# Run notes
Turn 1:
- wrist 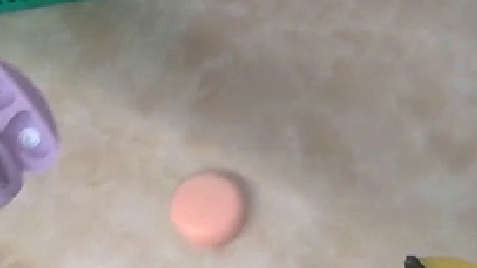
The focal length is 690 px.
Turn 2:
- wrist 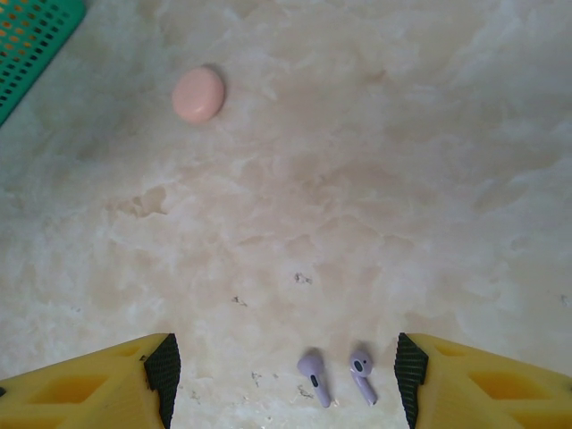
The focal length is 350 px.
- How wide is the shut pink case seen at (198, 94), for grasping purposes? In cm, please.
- approximately 4.9 cm
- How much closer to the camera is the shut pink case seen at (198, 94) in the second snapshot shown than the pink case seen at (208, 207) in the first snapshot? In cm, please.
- 14.2 cm
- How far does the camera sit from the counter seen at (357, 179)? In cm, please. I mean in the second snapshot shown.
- approximately 24.3 cm
